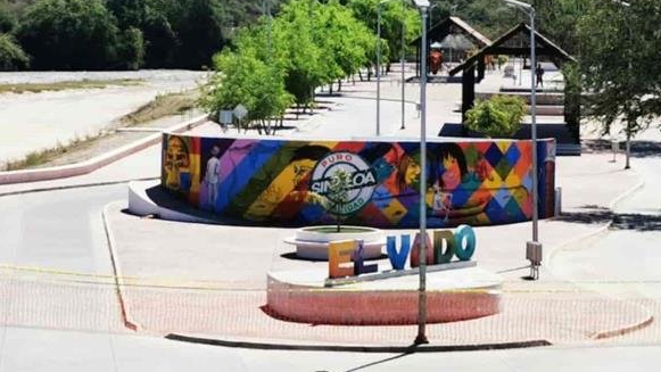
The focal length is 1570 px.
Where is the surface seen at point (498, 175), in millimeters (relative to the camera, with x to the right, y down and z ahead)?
(5477, -333, 50948)

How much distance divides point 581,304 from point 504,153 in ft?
52.8

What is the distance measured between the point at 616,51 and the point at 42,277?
77.6 feet

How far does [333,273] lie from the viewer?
35201mm

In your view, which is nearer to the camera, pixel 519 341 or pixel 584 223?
pixel 519 341

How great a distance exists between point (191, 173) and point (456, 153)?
9106mm

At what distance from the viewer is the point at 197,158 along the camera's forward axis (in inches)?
2060

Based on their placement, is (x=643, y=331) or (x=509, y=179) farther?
(x=509, y=179)

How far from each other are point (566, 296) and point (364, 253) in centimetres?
606

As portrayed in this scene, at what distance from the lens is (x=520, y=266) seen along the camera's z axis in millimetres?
41551

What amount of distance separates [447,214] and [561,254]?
5.98m

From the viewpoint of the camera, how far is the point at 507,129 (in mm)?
75317

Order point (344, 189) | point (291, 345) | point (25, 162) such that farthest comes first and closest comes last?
point (25, 162) > point (344, 189) > point (291, 345)

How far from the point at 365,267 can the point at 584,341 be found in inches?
292

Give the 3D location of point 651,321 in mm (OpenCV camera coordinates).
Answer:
(6849, 2890, 33365)

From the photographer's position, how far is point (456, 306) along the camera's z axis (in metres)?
33.5

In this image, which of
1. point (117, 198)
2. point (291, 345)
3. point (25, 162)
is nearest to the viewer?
point (291, 345)

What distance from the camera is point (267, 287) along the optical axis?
3546cm

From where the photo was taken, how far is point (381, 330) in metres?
32.6

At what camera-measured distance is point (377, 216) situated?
1939 inches

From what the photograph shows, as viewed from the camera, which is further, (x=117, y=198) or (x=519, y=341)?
(x=117, y=198)

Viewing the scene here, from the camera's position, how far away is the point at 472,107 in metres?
79.2

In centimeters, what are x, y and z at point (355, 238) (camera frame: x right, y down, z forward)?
(68, 142, 4242)
